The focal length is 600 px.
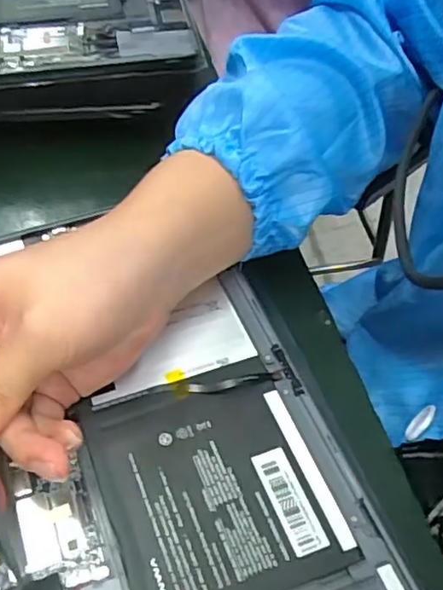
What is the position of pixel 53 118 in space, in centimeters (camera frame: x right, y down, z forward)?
(-11.2, -11.7, 38.7)

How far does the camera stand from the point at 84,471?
9.90 inches

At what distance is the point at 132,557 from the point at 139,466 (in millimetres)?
36

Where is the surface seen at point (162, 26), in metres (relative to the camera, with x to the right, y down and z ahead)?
(-0.040, -0.180, 0.400)

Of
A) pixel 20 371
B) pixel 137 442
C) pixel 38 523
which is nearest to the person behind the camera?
pixel 20 371

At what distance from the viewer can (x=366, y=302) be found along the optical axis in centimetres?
48.1

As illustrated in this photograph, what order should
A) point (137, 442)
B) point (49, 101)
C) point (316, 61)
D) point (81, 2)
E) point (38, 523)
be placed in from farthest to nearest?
1. point (81, 2)
2. point (49, 101)
3. point (316, 61)
4. point (137, 442)
5. point (38, 523)

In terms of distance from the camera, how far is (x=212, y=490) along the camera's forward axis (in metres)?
0.25

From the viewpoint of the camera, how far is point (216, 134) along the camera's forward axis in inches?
11.16

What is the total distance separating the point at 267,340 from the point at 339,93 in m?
0.13

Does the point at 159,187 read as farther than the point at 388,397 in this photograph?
No

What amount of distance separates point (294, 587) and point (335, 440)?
64 mm

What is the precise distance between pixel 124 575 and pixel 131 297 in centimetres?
10.9

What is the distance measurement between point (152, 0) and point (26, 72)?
4.53 inches

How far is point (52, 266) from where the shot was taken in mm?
225

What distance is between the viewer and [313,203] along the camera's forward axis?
30.2 centimetres

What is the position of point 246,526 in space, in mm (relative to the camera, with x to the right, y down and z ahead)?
(9, 94, 244)

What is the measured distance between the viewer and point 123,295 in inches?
9.03

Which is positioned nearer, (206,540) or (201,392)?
(206,540)

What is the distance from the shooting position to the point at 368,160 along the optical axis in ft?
1.08

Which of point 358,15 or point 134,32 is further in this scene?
point 134,32

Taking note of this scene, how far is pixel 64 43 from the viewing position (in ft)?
1.26

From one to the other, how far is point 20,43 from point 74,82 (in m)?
0.05
